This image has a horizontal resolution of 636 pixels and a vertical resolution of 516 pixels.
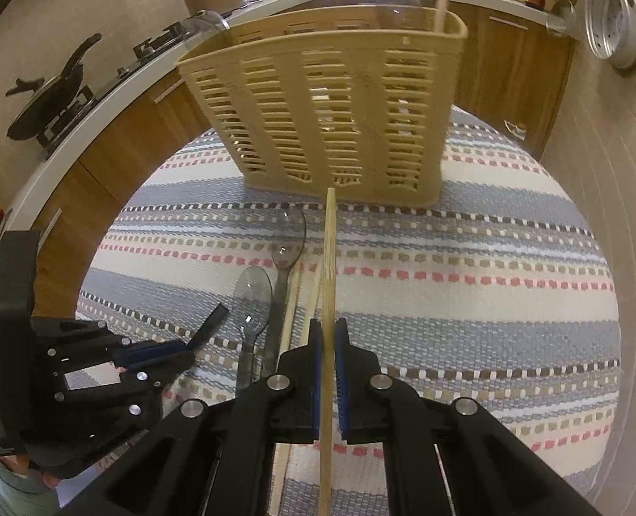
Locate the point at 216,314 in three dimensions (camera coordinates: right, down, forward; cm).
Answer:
(-8.0, 4.4, 20.4)

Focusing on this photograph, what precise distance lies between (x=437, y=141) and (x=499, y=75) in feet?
3.374

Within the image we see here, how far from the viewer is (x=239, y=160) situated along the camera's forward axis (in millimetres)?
231

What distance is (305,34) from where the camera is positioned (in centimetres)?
10.5

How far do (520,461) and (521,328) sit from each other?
0.486 feet

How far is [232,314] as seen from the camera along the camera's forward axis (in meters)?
0.203

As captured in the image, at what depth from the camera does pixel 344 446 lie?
0.477 ft

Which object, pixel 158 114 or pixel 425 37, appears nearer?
pixel 425 37

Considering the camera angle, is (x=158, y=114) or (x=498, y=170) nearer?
(x=498, y=170)

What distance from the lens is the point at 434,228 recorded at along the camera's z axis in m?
0.201

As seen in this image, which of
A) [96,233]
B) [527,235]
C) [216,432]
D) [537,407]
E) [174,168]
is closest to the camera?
[216,432]

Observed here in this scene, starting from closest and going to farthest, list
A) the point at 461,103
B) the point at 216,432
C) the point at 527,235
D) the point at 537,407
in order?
the point at 216,432
the point at 537,407
the point at 527,235
the point at 461,103

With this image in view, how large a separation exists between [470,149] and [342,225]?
15.8 centimetres

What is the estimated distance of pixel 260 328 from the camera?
0.633ft

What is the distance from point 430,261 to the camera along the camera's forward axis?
0.190 meters

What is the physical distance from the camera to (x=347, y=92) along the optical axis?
5.28 inches

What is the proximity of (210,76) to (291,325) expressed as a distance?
0.597 ft

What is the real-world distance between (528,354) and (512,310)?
0.036 meters

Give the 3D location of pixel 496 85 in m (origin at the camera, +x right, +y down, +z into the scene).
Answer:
(0.681, -0.680, 0.740)

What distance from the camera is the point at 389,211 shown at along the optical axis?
0.709 feet

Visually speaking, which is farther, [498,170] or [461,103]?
[461,103]

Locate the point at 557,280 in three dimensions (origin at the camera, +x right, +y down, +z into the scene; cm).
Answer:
(19.1, 1.7, 15.8)

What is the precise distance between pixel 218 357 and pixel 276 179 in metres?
0.156
